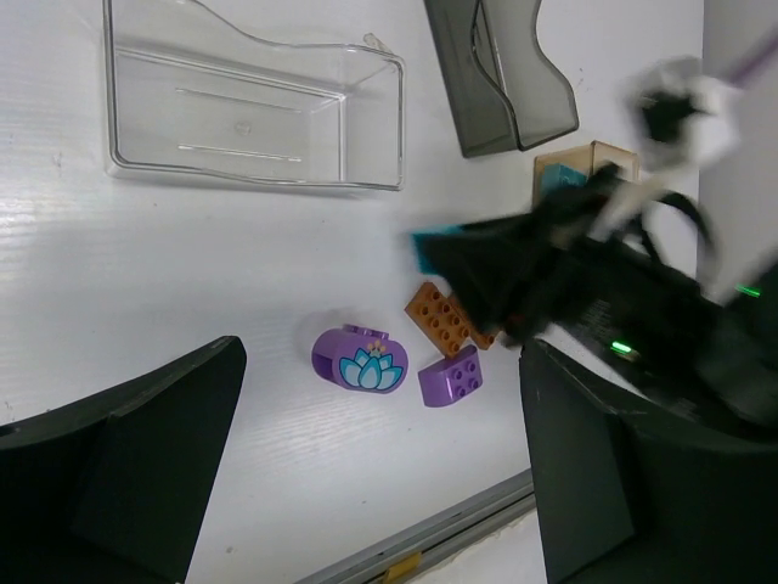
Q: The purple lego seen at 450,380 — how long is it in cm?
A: approx. 5.5 cm
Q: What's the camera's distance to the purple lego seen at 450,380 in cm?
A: approx. 38.9 cm
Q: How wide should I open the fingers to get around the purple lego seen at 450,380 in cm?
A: approx. 3.4 cm
